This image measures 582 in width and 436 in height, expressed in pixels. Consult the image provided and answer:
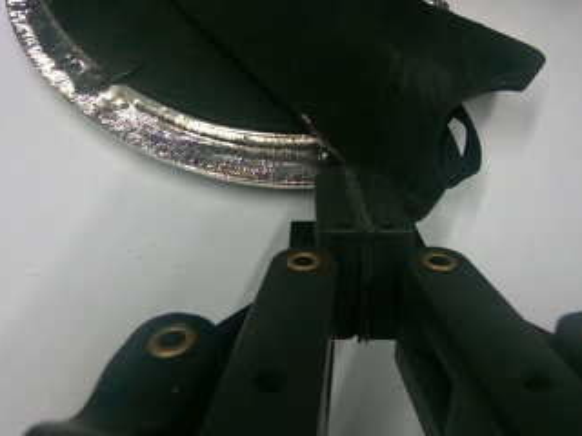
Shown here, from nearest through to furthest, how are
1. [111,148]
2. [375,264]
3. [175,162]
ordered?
1. [375,264]
2. [175,162]
3. [111,148]

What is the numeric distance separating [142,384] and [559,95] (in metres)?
0.147

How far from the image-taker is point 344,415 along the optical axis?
0.305 feet

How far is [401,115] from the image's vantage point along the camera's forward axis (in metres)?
0.101

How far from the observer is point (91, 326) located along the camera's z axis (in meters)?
0.105

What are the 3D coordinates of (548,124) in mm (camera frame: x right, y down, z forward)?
(85, -31, 122)

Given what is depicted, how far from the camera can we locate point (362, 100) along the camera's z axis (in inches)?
4.08

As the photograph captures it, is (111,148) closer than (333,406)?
No

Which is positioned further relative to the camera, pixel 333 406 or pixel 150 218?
pixel 150 218

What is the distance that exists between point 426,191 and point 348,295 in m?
0.036

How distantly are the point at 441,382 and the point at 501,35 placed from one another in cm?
9.2

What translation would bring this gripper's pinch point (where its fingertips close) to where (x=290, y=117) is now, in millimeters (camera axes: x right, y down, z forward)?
(-14, -23, 1)

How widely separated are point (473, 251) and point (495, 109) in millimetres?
52

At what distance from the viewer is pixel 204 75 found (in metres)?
0.113

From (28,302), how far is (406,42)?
0.122 meters

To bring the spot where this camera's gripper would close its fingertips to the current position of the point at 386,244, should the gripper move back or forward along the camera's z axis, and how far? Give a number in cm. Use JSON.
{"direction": "back", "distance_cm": 3.3}

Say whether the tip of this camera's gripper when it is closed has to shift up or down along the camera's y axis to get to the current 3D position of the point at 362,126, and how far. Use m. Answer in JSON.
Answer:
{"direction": "up", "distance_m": 0.019}

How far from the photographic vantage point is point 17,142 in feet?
0.422

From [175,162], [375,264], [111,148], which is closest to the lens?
[375,264]

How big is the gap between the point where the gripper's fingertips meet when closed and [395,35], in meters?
0.049

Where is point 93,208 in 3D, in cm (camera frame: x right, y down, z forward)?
(-5.6, -0.3, 11.8)

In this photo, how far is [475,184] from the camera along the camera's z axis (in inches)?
4.53

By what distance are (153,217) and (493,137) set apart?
10.7cm

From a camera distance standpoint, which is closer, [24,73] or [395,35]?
[395,35]

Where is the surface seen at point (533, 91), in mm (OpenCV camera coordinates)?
(83, -43, 128)

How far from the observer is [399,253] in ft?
0.245

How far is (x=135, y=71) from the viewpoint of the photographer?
0.370 feet
